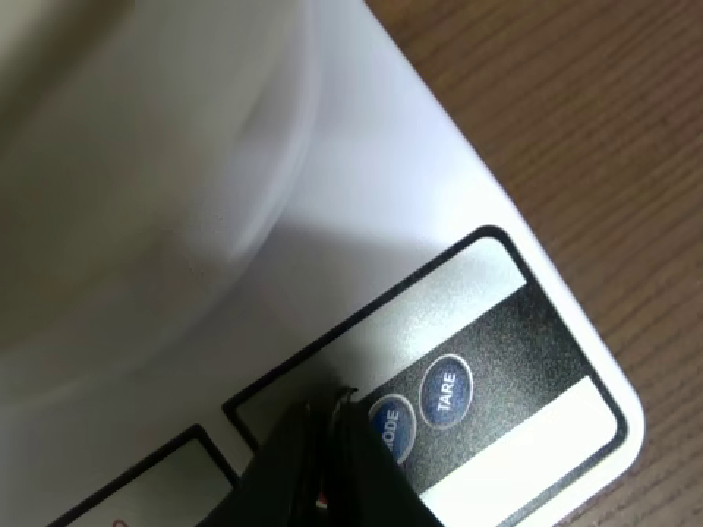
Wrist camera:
Query: From this vantage point, how far off is pixel (208,294)? [millimeters]
Result: 92 mm.
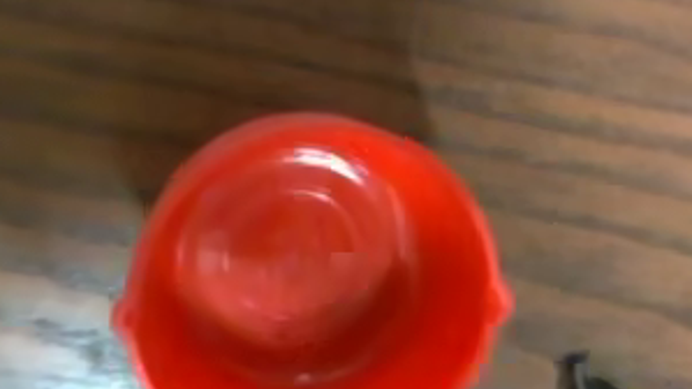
Query: From this vantage point, how far off is pixel (422,177)? [millimeters]
Result: 134 mm.
